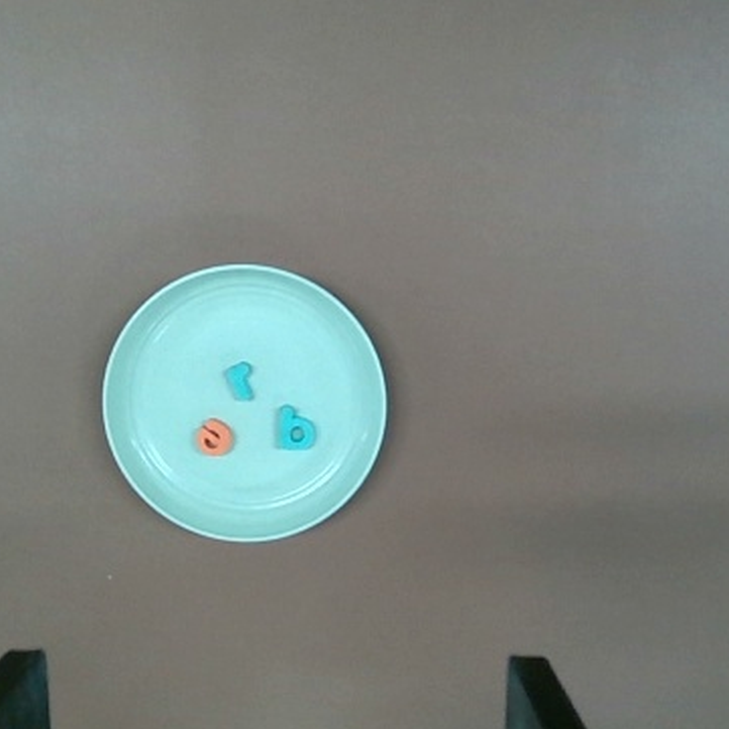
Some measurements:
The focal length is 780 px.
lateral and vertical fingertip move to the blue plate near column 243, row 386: Left 5 centimetres; up 1 centimetre
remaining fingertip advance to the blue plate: 41 centimetres
